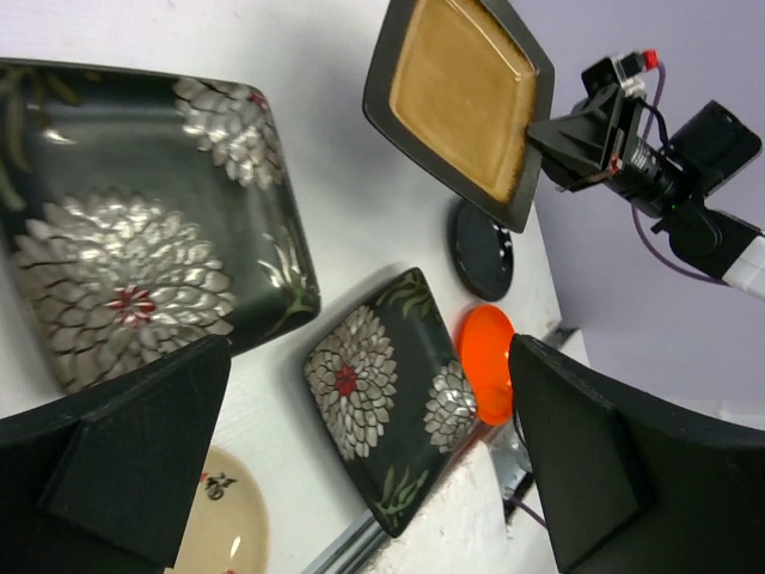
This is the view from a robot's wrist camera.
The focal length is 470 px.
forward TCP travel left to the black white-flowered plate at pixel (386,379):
13.8 centimeters
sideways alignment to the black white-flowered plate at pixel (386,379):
right by 0.7 centimeters
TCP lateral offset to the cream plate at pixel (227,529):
left by 10.1 centimeters
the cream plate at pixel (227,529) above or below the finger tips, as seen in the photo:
below
